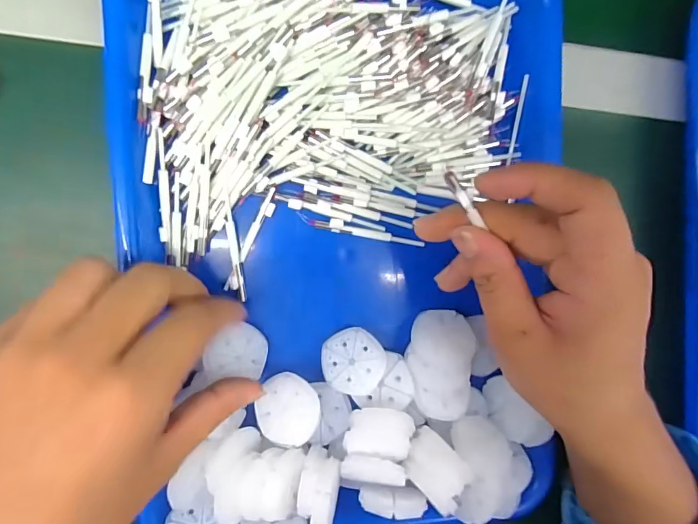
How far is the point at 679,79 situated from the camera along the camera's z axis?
0.295 meters

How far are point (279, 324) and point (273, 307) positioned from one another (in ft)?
0.035

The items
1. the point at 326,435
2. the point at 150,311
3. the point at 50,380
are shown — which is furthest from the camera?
the point at 326,435

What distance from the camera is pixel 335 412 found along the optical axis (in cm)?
26.9

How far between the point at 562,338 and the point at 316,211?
0.144 metres

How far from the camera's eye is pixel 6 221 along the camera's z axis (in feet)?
0.795

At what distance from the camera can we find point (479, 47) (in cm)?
25.1

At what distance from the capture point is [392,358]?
26.4 cm

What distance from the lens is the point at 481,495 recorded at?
256mm

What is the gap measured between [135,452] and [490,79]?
26.7cm

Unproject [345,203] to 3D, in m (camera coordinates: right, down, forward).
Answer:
(-0.003, -0.035, 0.258)

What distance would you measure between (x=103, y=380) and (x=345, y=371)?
13.5 cm

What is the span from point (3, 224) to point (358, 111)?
0.216 metres

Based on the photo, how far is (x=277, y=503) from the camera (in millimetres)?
236

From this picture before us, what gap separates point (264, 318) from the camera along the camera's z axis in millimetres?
260

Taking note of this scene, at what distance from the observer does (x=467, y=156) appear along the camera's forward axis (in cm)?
26.7

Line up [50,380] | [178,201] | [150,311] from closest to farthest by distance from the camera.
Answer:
[50,380] < [150,311] < [178,201]

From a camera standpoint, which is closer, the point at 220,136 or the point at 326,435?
the point at 220,136

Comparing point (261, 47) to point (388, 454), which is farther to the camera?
point (388, 454)

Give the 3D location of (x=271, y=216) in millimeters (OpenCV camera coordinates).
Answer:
(-47, -27, 254)

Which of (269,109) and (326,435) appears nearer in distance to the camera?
(269,109)

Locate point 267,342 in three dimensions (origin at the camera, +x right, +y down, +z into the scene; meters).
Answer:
(-0.049, 0.048, 0.259)

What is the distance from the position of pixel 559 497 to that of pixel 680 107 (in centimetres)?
27.2
